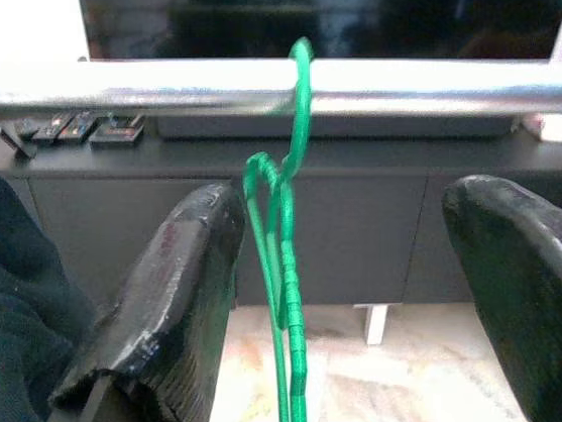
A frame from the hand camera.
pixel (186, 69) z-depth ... 16.5cm.
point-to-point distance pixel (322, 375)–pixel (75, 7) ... 106.9cm.
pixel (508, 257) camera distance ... 7.6cm.
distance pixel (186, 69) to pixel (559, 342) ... 15.2cm.
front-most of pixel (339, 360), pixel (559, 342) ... Pixel (559, 342).
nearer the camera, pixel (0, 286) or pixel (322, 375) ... Pixel (0, 286).
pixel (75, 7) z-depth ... 95.3cm.
